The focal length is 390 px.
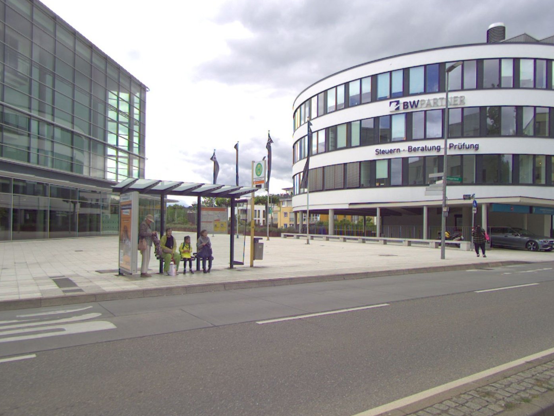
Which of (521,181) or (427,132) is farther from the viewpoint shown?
(427,132)

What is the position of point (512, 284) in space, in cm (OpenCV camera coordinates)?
(588, 186, 1037)

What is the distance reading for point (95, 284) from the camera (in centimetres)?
833

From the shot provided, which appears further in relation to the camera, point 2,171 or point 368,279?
point 2,171

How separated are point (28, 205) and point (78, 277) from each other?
159ft

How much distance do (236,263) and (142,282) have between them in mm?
5191

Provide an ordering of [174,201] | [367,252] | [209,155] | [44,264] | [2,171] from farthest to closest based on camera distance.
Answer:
[174,201] → [209,155] → [2,171] → [367,252] → [44,264]

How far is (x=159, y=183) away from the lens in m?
11.2

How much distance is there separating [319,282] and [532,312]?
4.44m

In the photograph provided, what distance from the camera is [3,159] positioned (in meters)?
23.9

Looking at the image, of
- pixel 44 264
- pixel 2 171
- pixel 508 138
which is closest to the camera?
pixel 44 264

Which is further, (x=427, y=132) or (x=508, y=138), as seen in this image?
(x=427, y=132)

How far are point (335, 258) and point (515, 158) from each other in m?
24.4

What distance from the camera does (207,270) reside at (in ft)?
37.8

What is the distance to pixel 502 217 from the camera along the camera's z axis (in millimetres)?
35561

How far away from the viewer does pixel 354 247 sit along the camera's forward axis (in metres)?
23.0

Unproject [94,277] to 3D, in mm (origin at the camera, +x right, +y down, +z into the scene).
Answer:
(-4540, 1659, 9331)

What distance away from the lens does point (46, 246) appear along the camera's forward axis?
19.8 m

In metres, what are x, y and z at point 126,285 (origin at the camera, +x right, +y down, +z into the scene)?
(-3.32, 1.63, 8.30)

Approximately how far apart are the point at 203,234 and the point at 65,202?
52197 millimetres

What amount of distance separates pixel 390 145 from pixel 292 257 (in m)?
21.7

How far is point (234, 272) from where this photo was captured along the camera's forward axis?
34.8 feet

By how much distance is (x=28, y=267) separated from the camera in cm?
1196
